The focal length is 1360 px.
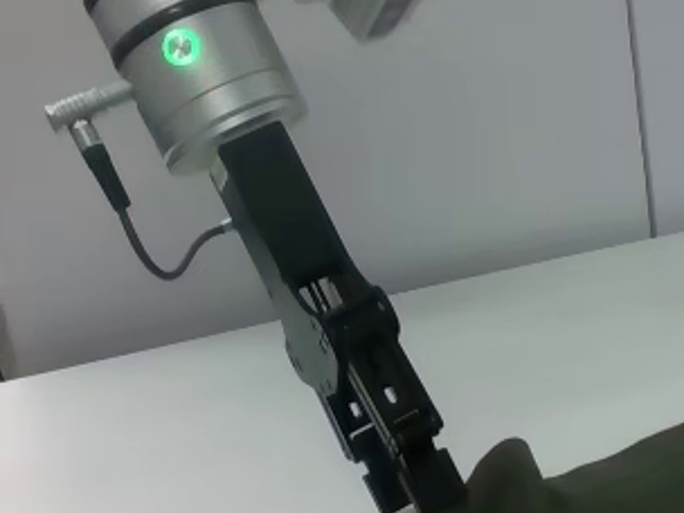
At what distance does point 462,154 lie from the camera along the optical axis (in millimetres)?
834

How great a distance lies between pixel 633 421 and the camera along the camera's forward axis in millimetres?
589

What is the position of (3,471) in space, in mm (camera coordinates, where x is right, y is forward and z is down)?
(-161, 671, 103)

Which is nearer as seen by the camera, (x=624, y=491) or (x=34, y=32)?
(x=624, y=491)

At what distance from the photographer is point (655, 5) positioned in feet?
2.693

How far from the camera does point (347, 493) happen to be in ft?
1.891

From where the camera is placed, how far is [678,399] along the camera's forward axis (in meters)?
0.602

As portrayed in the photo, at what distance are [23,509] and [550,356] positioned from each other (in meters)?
0.259

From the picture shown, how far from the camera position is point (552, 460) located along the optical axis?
1.869ft

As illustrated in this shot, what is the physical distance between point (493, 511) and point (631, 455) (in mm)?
76

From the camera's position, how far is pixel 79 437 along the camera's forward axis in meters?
0.693

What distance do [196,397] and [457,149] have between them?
232 mm

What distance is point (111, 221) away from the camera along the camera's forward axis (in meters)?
0.822

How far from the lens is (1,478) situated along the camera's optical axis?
0.663 metres

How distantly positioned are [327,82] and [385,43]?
0.042 metres

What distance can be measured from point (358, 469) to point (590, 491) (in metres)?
0.113

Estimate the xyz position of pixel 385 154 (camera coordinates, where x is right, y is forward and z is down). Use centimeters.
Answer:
(2.7, 83.0, -6.3)

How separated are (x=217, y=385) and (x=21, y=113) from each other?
0.204 meters

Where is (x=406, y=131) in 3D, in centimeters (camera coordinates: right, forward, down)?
(3.9, 82.7, -7.6)
